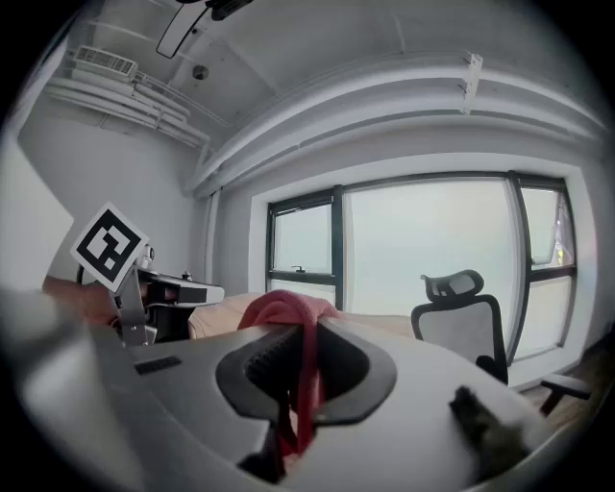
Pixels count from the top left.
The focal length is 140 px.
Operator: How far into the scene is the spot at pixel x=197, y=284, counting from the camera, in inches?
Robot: 5.8 in
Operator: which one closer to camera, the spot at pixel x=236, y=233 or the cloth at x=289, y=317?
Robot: the cloth at x=289, y=317
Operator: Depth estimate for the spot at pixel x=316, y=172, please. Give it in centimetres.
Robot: 115.8 cm
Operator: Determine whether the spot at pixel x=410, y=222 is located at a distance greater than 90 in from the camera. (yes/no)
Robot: no
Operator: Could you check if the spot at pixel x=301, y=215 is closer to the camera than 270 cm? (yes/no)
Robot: yes
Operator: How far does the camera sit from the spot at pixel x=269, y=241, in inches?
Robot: 70.0 in
